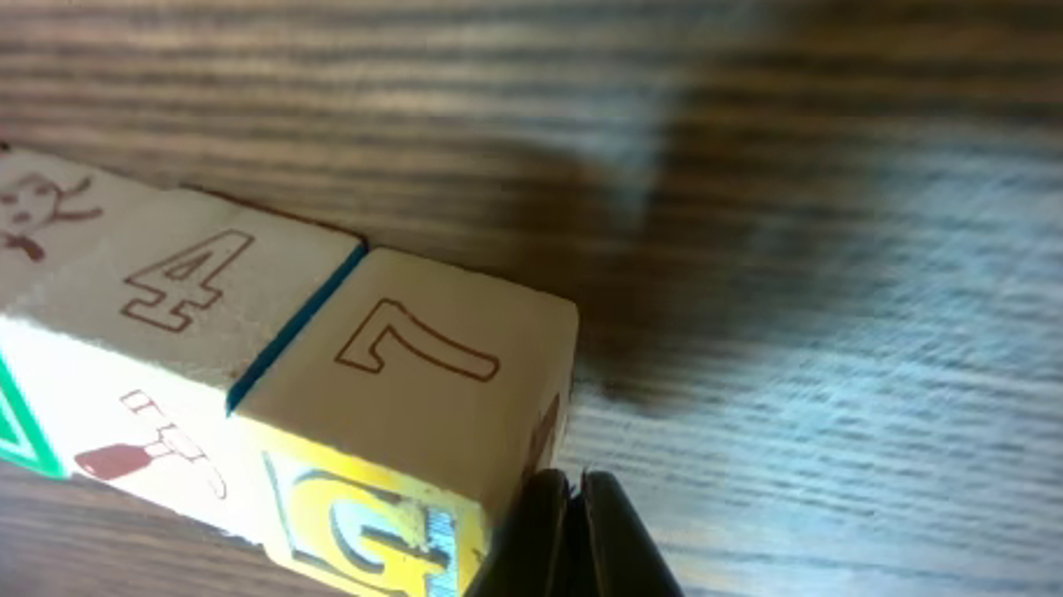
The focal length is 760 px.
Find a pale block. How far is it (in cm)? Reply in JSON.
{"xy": [143, 332], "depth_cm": 8.2}
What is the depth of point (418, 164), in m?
0.090
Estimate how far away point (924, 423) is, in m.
0.088
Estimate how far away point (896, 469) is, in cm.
9.4
